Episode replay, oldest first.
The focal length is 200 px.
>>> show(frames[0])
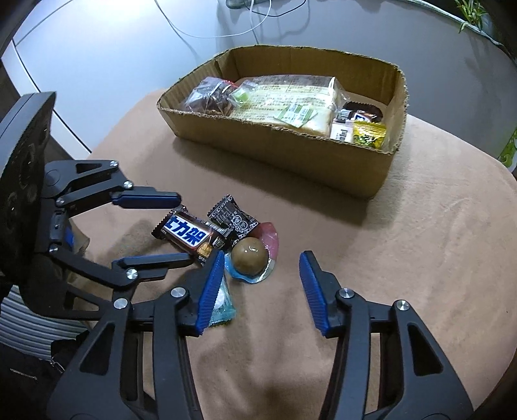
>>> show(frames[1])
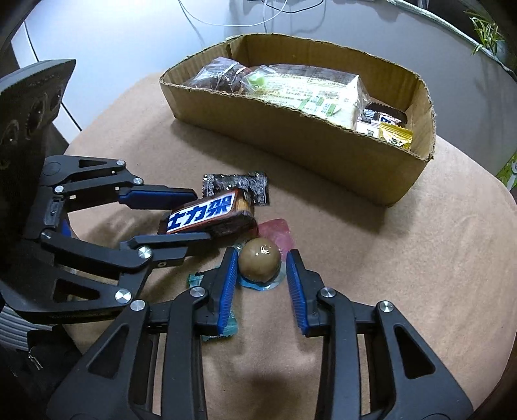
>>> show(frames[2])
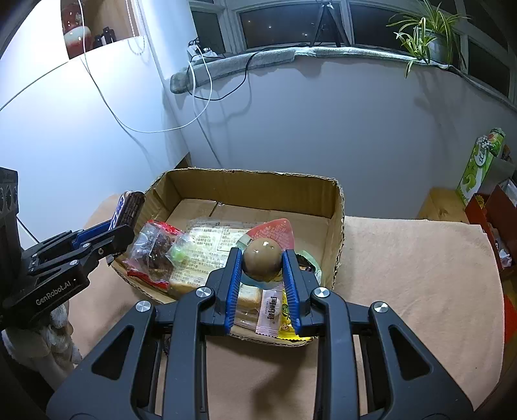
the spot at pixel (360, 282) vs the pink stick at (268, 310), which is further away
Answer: The spot at pixel (360, 282)
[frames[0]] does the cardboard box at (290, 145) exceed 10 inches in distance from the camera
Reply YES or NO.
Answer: NO
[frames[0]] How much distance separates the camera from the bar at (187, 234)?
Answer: 5.7 inches
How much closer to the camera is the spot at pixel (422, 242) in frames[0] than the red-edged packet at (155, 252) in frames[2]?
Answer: 2.8 inches
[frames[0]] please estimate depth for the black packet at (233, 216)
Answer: 6.3 inches
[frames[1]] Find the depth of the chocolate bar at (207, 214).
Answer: 4.9 inches
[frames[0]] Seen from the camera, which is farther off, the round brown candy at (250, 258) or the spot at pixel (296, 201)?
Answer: The spot at pixel (296, 201)
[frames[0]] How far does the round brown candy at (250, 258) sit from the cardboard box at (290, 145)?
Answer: 3.3 inches
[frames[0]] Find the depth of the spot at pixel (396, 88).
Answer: 6.2 inches
